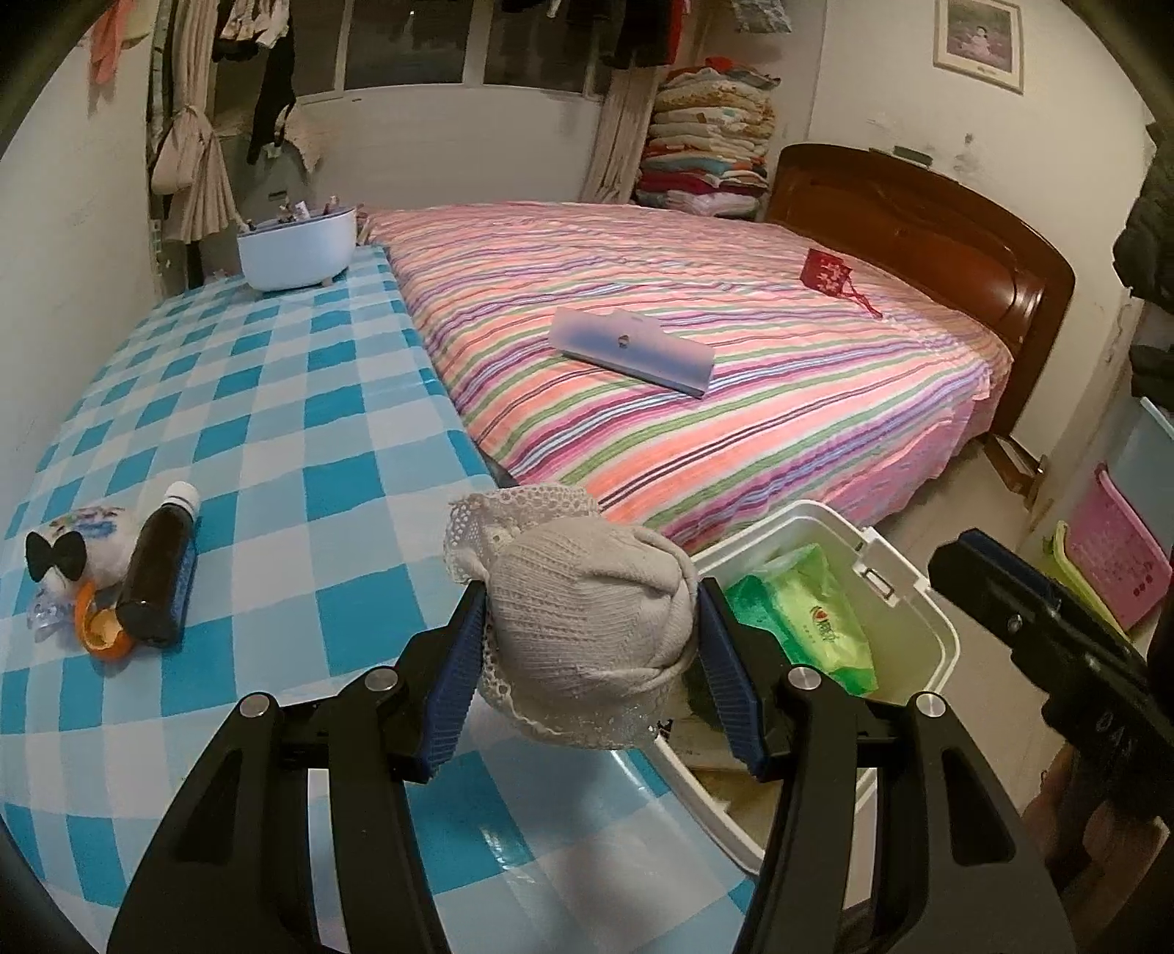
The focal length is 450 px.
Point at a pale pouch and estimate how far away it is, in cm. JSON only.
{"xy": [630, 352], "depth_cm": 38.8}
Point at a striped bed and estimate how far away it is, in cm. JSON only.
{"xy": [733, 455], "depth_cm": 36.0}
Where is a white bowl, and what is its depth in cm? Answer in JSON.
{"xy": [297, 246], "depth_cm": 51.6}
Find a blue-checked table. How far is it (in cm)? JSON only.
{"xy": [293, 411], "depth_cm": 33.4}
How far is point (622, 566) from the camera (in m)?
0.11
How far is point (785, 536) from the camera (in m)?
0.30
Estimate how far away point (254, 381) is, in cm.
36.7
